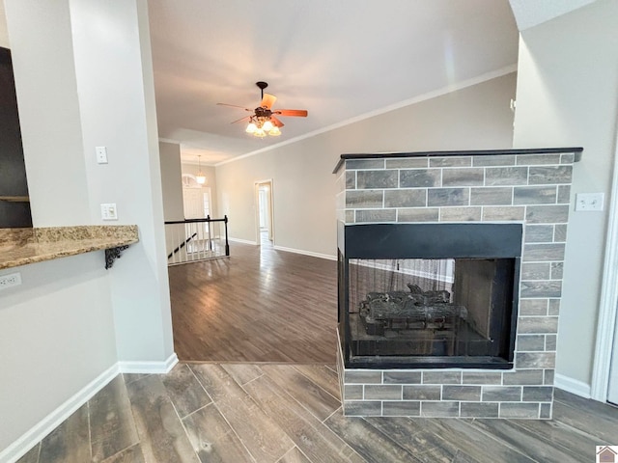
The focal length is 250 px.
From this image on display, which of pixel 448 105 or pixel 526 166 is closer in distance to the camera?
pixel 526 166

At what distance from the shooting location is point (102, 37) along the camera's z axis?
1630 millimetres

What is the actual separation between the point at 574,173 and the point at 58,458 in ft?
10.2

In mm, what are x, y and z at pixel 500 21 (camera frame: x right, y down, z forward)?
(1696, -1858, 2242)

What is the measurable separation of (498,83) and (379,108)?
5.39 feet

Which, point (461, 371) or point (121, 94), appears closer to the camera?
point (461, 371)

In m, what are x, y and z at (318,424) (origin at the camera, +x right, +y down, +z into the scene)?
(0.05, 1.04, 1.36)

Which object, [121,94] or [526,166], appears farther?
[121,94]

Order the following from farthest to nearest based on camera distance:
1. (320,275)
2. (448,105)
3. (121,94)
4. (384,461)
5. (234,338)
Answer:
1. (320,275)
2. (448,105)
3. (234,338)
4. (121,94)
5. (384,461)

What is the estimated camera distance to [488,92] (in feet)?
10.4

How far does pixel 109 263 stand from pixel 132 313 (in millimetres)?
390

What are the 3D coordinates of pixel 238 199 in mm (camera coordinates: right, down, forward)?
(-2352, -1087, 8516)

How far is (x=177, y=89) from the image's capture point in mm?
3469

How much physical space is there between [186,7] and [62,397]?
2.83 meters

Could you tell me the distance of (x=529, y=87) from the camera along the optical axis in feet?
5.44

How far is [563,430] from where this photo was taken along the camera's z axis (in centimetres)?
130

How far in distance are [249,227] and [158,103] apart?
4.69 m

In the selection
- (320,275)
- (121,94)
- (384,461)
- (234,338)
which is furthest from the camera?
(320,275)

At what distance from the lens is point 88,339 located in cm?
161

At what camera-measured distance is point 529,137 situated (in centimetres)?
167

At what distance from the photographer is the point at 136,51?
5.29ft

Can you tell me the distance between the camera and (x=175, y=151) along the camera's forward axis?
6.23 metres

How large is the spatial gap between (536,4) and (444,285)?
172 cm
